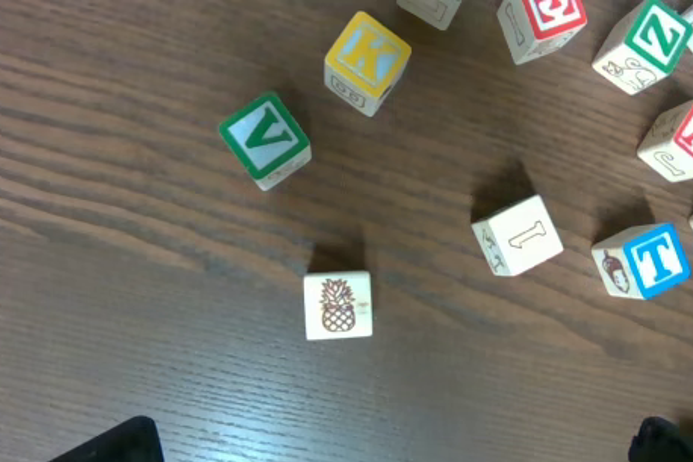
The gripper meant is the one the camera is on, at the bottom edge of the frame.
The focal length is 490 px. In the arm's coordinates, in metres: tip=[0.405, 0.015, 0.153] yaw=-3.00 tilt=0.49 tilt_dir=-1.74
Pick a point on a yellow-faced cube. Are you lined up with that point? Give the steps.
Yellow-faced cube: at (369, 53)
Where the gripper would land: (339, 342)
Offset right in the image ~ 0.010 m
Offset up in the image ~ 0.135 m
Image right, in the arm's axes = (cos(yaw), sin(yaw)) = (cos(-3.00), sin(-3.00)) = (-0.990, -0.141)
Image up, in the arm's axes = (-sin(yaw), cos(yaw)) = (0.141, -0.990)
Move = offset right * image right + offset up * image up = 0.010 * (-0.990, -0.141) + 0.135 * (0.141, -0.990) = (0.009, -0.135) m
New position = tip + move = (0.405, 0.015) + (0.009, -0.135) = (0.414, -0.120) m
Length of the move = sqrt(0.009**2 + (-0.135)**2) = 0.135 m
Lined up (within 0.02 m)? 0.135 >= 0.02, so no
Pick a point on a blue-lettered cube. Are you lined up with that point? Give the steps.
Blue-lettered cube: at (639, 258)
Where the gripper would land: (339, 342)
Offset right in the image ~ 0.147 m
Offset up in the image ~ 0.045 m
Image right, in the arm's axes = (cos(yaw), sin(yaw)) = (cos(-3.00), sin(-3.00)) = (-0.990, -0.141)
Image up, in the arm's axes = (-sin(yaw), cos(yaw)) = (0.141, -0.990)
Move = offset right * image right + offset up * image up = 0.147 * (-0.990, -0.141) + 0.045 * (0.141, -0.990) = (-0.139, -0.065) m
New position = tip + move = (0.405, 0.015) + (-0.139, -0.065) = (0.266, -0.050) m
Length of the move = sqrt((-0.139)**2 + (-0.065)**2) = 0.153 m
Lined up (within 0.02 m)? 0.153 >= 0.02, so no
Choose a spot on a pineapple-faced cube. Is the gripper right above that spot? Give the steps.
Pineapple-faced cube: at (336, 290)
Where the gripper would land: (339, 342)
Offset right in the image ~ -0.003 m
Offset up in the image ~ 0.028 m
Image right, in the arm's axes = (cos(yaw), sin(yaw)) = (cos(-3.00), sin(-3.00)) = (-0.990, -0.141)
Image up, in the arm's axes = (-sin(yaw), cos(yaw)) = (0.141, -0.990)
Move = offset right * image right + offset up * image up = -0.003 * (-0.990, -0.141) + 0.028 * (0.141, -0.990) = (0.007, -0.027) m
New position = tip + move = (0.405, 0.015) + (0.007, -0.027) = (0.412, -0.012) m
Length of the move = sqrt(0.007**2 + (-0.027)**2) = 0.028 m
Lined up (within 0.02 m)? 0.028 >= 0.02, so no
